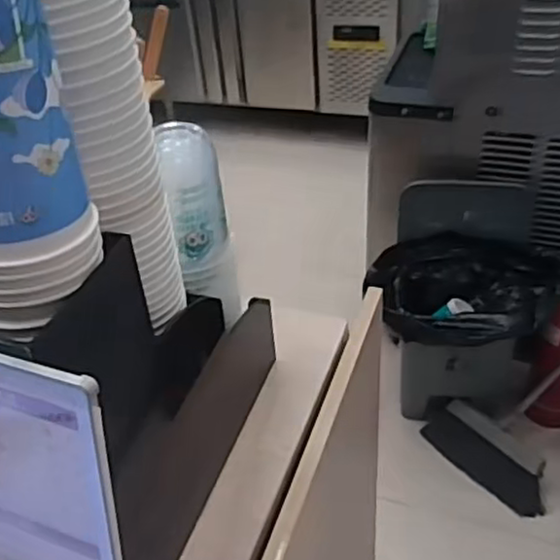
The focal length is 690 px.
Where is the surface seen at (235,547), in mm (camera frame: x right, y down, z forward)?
(-38, 227, 576)

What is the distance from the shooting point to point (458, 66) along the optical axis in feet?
4.548

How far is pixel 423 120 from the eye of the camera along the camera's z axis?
4.848 ft

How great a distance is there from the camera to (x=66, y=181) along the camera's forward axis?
0.369 metres

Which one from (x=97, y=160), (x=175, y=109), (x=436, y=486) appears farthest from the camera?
(x=175, y=109)

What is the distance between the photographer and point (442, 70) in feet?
4.588

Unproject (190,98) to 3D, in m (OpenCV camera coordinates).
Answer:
(-0.345, -0.686, 2.607)

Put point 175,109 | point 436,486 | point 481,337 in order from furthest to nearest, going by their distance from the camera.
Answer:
1. point 175,109
2. point 436,486
3. point 481,337

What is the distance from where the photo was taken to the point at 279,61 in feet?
7.917

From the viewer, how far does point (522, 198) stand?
148.9 cm

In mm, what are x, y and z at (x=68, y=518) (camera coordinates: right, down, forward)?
(-113, 128, 360)

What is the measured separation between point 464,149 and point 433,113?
10.3 cm

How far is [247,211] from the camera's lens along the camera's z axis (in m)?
2.742

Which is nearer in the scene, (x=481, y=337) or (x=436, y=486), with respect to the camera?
(x=481, y=337)

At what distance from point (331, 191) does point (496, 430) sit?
3.919 ft

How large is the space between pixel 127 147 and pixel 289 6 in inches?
79.40

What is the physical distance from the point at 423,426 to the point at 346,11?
4.462ft

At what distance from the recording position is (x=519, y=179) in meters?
1.478

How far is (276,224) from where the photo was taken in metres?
2.682

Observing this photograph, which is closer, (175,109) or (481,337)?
(481,337)

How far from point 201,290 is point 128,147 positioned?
0.199 metres

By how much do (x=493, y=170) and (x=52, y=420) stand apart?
132.4 centimetres
